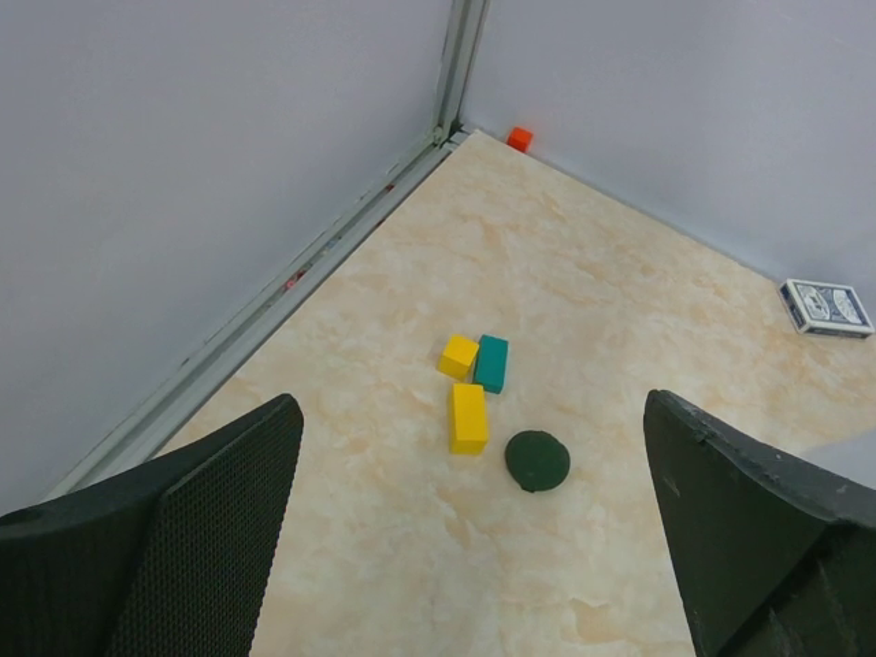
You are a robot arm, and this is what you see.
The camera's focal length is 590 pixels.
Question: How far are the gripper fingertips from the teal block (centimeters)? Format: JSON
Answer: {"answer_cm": 35.2}

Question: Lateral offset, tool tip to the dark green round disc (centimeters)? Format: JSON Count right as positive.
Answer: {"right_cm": 5.2}

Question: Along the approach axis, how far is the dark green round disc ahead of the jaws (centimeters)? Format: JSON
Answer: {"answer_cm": 14.7}

